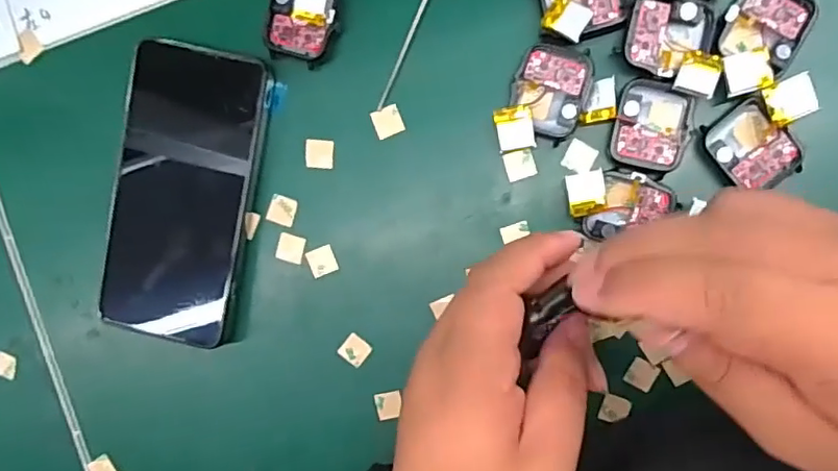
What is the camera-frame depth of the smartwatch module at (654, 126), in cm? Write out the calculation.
Opposite edges: (658, 83), (638, 170)
Real size parallel to the image plane ≈ 4.6 cm
Size in pixels = √((658 - 638)² + (170 - 83)²) = 89 px
Focal length ≈ 600 px
Depth = focal length · real size / size in pixels = 600 · 4.6 / 89 = 31.0 cm
